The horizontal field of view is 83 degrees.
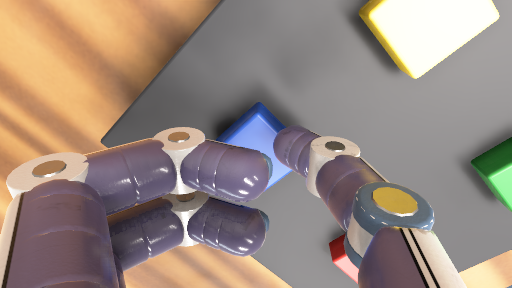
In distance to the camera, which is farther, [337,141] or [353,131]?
[353,131]

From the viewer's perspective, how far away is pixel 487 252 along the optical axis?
0.197 m

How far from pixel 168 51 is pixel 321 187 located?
13.9cm

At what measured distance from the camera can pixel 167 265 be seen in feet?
0.940

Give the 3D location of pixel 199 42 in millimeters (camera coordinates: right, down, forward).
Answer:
(-28, -50, 143)

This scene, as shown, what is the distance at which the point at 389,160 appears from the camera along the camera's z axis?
6.61 inches

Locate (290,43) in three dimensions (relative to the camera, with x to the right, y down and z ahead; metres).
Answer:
(0.017, -0.049, 0.140)

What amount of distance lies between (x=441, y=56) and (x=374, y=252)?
3.88 inches

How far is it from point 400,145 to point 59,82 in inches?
8.87

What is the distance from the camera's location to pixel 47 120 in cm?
21.7

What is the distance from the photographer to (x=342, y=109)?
0.155 meters

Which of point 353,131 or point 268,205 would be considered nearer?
point 353,131

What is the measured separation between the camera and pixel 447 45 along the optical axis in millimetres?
122

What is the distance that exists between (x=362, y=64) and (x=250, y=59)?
0.055 m

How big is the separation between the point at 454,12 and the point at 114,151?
0.135 meters

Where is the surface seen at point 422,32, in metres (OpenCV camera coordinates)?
(0.069, -0.046, 0.120)

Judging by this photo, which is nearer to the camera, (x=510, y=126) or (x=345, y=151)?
(x=345, y=151)

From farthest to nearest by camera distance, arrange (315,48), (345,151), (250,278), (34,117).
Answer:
(250,278)
(34,117)
(315,48)
(345,151)

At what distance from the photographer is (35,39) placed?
0.619ft

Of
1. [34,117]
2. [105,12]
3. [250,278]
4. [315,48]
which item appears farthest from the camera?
[250,278]

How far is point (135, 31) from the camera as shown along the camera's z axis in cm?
18.2

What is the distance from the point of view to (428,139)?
6.31 inches

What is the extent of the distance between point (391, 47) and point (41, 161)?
132 millimetres
